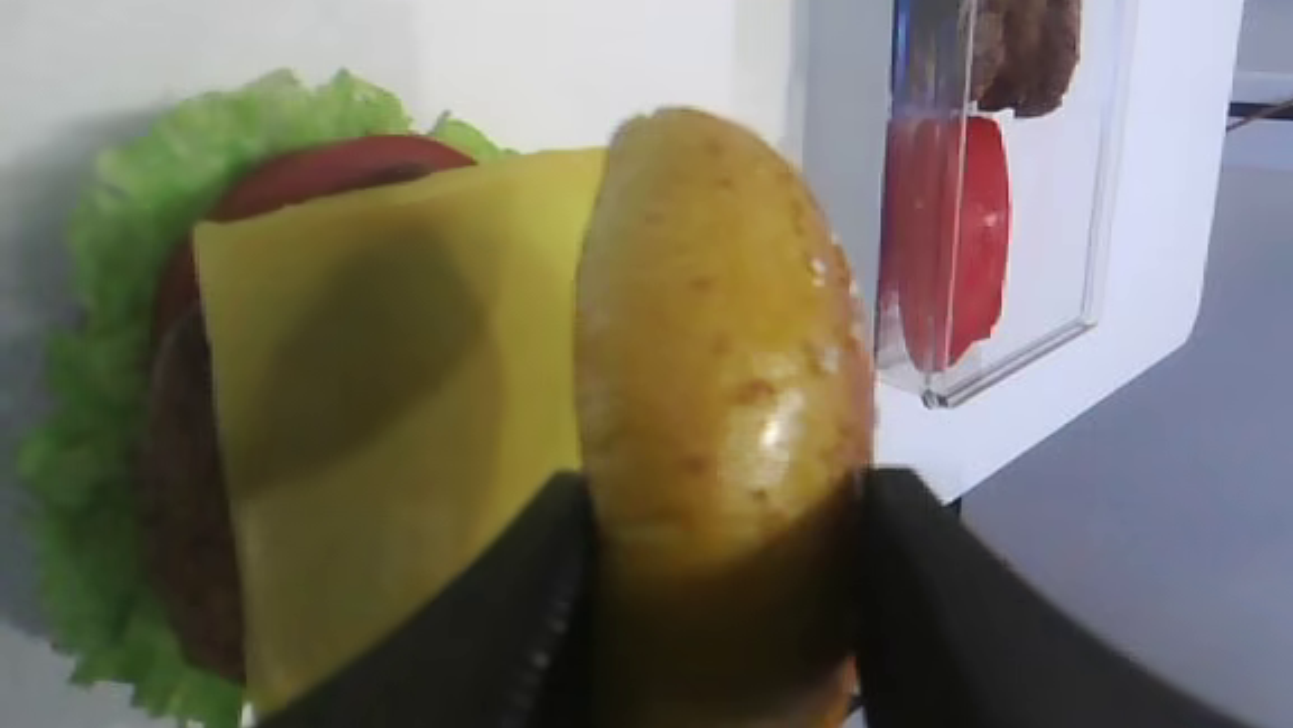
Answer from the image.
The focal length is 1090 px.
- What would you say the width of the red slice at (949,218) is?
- About 3.9 centimetres
